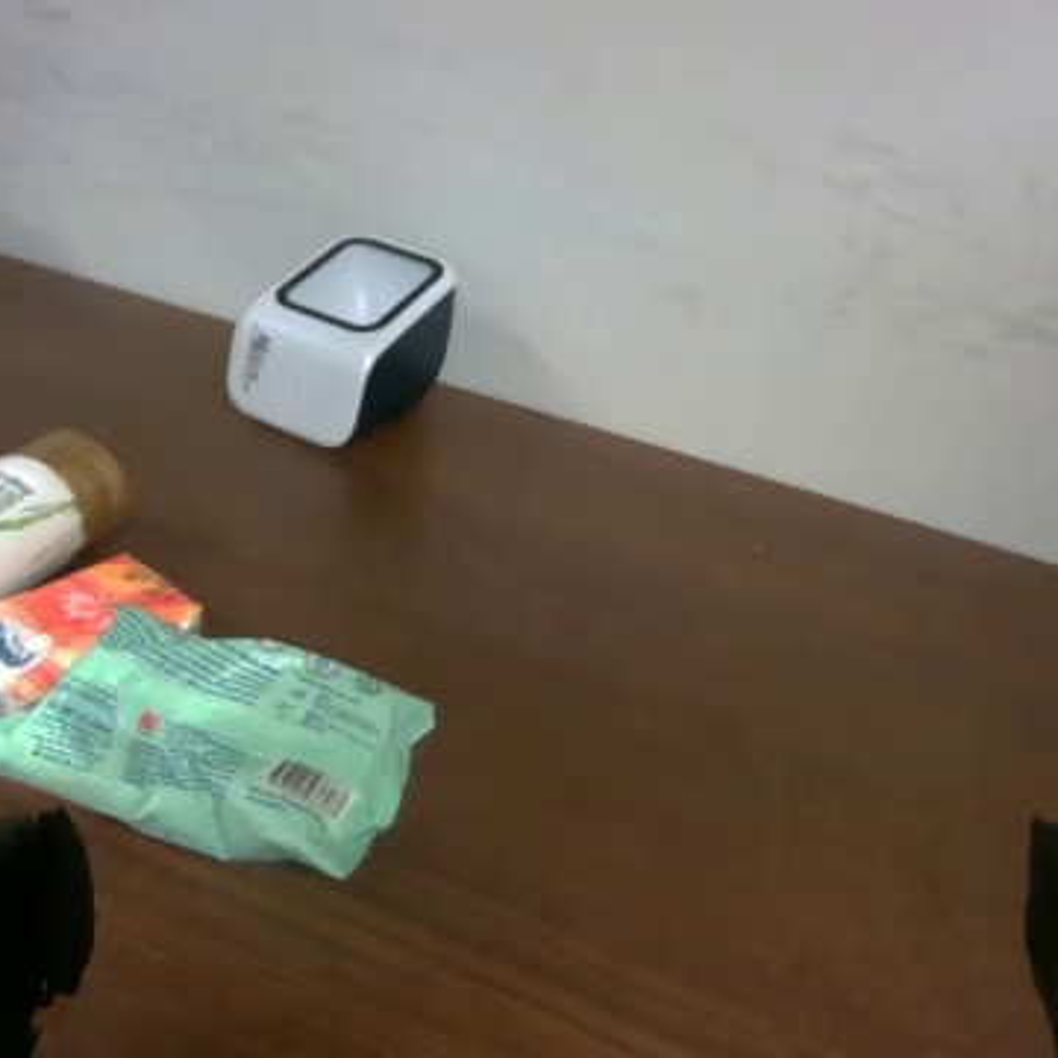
Q: If the image were cropped to keep only x >= width / 2, would the pale green packet at column 224, row 739 be cut out?
A: Yes
Q: If you covered the half of the photo that doesn't show the pale green packet at column 224, row 739, which half would stay visible, right or left?
A: Left
